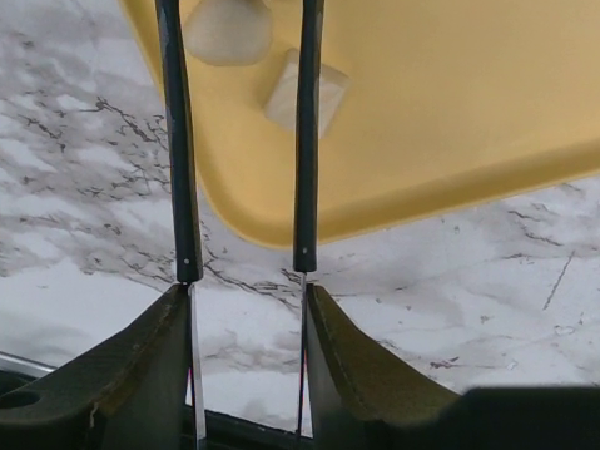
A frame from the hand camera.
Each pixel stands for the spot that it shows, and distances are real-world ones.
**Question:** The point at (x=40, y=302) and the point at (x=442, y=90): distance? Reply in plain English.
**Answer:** Going straight from the point at (x=40, y=302) to the point at (x=442, y=90) covers 8.7 inches.

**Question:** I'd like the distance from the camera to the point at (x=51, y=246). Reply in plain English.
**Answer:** In camera coordinates, the point at (x=51, y=246) has a depth of 10.2 inches.

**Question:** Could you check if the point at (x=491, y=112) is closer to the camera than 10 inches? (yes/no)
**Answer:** yes

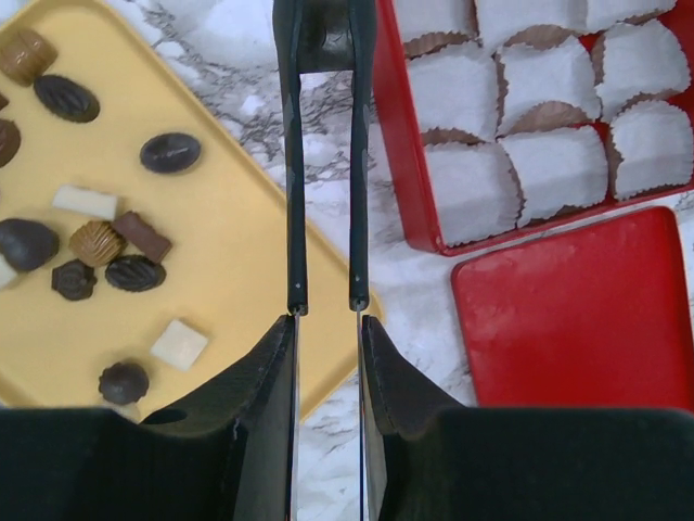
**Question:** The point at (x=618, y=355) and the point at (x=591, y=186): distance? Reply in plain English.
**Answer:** Going straight from the point at (x=618, y=355) to the point at (x=591, y=186) covers 5.8 inches.

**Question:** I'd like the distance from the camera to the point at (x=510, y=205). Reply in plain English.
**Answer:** In camera coordinates, the point at (x=510, y=205) has a depth of 13.8 inches.

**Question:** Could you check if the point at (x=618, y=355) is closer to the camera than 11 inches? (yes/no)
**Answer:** no

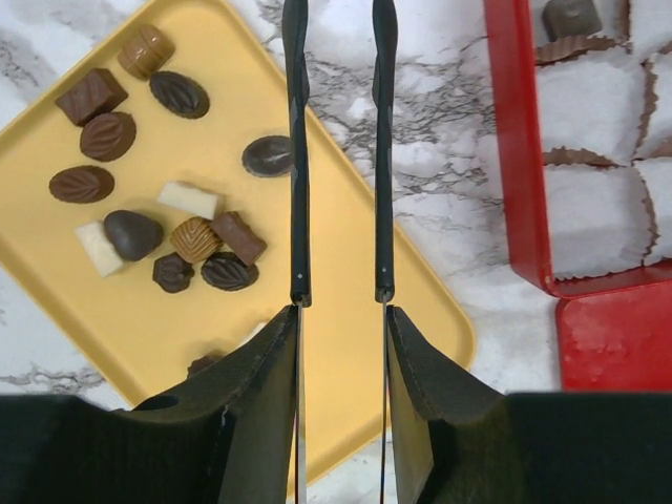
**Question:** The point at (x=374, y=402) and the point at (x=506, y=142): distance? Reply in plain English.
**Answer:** Going straight from the point at (x=374, y=402) to the point at (x=506, y=142) covers 7.8 inches.

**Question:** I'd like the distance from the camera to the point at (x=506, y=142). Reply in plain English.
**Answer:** In camera coordinates, the point at (x=506, y=142) has a depth of 10.8 inches.

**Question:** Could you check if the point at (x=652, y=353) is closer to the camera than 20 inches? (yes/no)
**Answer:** yes

